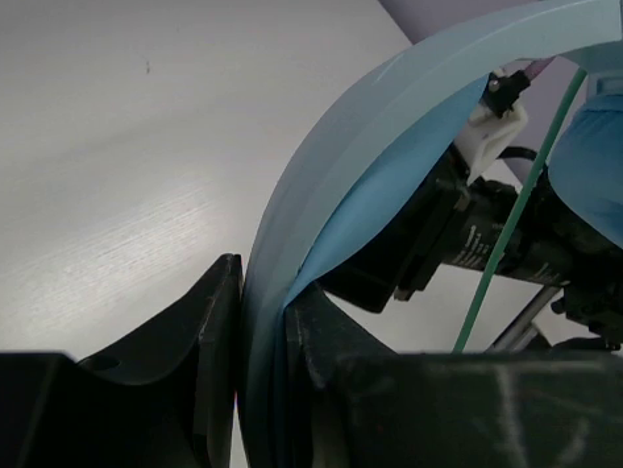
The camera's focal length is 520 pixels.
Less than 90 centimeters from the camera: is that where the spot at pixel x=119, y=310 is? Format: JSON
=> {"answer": true}
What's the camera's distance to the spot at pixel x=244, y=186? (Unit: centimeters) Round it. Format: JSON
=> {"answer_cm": 59}
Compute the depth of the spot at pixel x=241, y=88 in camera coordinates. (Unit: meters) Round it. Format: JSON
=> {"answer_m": 0.65}
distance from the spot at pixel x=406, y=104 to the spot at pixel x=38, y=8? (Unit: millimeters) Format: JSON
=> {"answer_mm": 609}
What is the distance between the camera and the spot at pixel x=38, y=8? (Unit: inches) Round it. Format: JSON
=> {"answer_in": 22}
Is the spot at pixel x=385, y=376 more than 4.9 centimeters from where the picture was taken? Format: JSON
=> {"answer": false}
